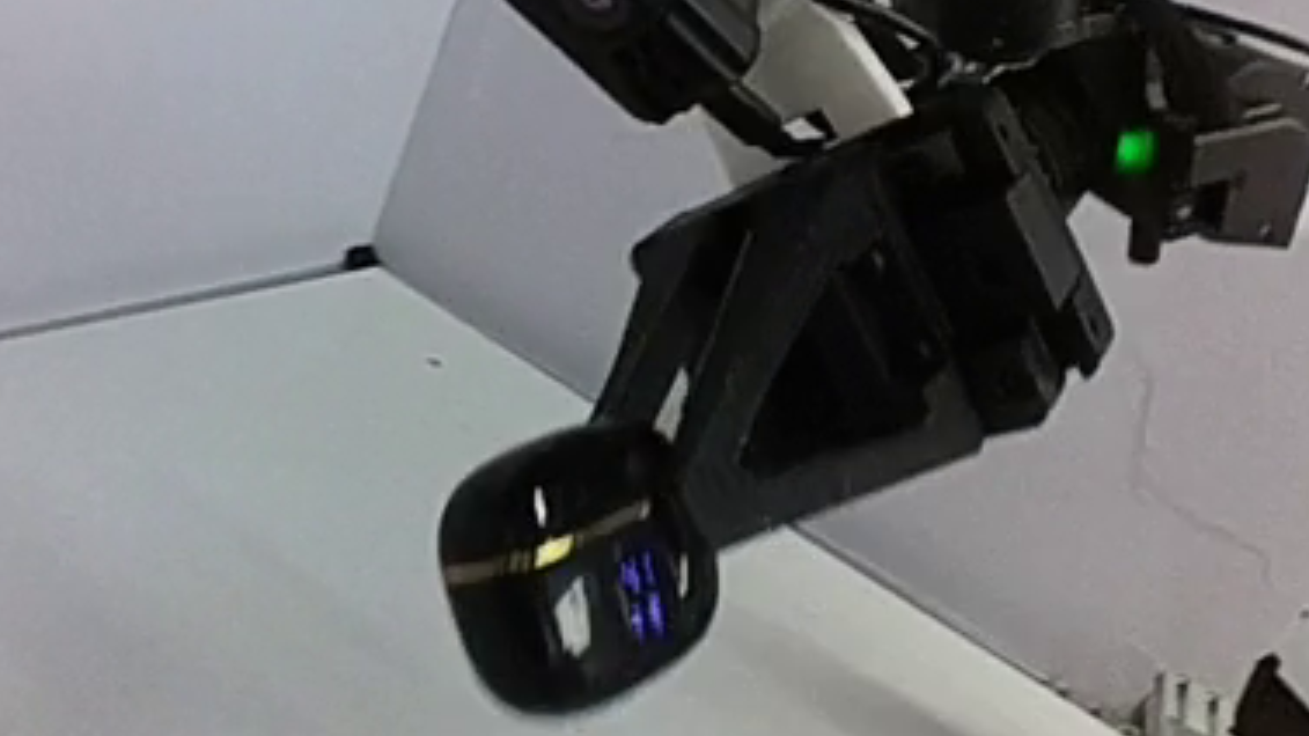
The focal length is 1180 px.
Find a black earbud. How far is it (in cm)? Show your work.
Pixel: (585, 591)
Opposite edges: (524, 445), (626, 688)
Apparent span = sqrt((626 - 524)^2 + (688 - 445)^2) = 264 px
Physical span ≈ 4.2 cm
Distance from the camera = focal length * physical span / apparent span = 1180 * 4.2 / 264 = 18.8 cm
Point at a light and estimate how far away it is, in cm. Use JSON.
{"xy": [1140, 144], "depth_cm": 28.9}
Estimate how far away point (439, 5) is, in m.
0.935
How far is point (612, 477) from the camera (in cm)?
18.7
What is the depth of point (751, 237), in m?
0.220
